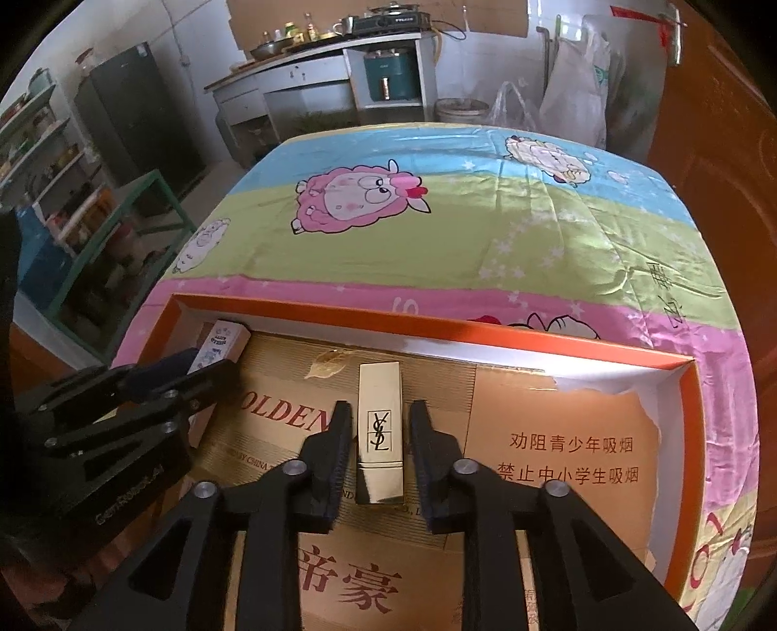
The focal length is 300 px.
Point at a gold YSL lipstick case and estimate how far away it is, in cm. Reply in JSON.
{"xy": [379, 463], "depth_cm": 10.4}
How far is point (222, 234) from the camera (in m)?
0.24
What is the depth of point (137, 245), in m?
1.32
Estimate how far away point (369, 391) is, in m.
0.12
